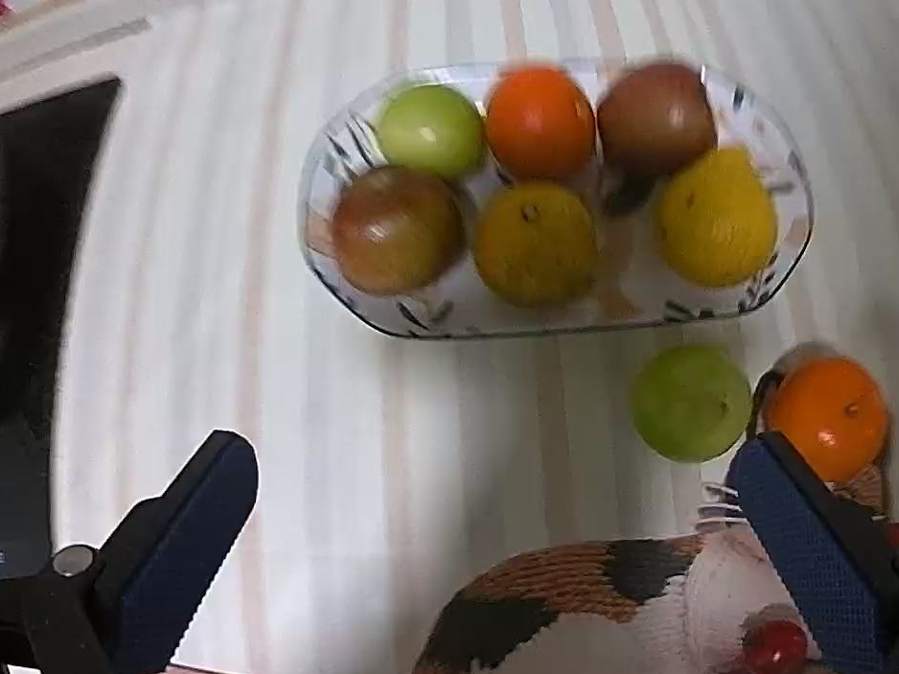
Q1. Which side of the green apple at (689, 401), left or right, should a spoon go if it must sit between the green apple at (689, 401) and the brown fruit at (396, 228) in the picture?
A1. left

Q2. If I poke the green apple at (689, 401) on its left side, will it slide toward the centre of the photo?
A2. no

